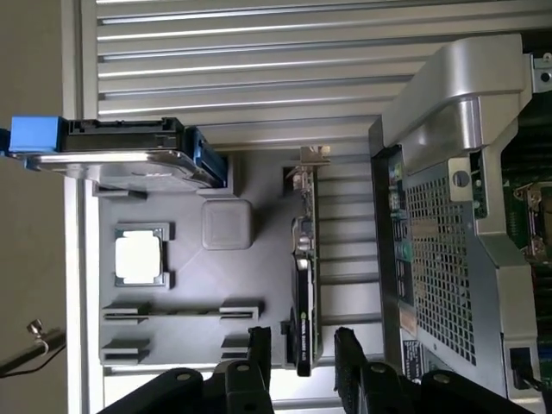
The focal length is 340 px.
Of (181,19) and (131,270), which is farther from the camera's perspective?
(181,19)

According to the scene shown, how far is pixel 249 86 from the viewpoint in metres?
0.350

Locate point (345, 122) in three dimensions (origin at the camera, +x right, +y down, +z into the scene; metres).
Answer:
(0.071, -0.090, 0.344)

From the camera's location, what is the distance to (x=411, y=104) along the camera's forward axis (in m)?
0.225

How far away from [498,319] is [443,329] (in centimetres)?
6.6

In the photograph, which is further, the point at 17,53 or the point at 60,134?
the point at 17,53

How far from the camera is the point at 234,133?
0.348 meters

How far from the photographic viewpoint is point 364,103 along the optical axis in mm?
345

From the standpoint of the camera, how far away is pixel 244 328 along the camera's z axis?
327 millimetres

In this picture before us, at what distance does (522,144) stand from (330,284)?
0.225m

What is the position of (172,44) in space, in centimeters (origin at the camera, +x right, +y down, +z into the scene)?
(-10.8, -17.5, 35.4)

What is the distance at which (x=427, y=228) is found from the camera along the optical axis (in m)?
0.246

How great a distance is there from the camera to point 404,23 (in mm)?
349

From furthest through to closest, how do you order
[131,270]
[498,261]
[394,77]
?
[394,77] > [131,270] > [498,261]

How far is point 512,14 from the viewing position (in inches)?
13.68

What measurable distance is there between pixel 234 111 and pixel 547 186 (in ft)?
1.017

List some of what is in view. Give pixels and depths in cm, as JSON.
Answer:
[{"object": "upright gpu", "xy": [304, 268], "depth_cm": 25.8}]

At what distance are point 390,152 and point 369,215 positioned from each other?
6.8 cm
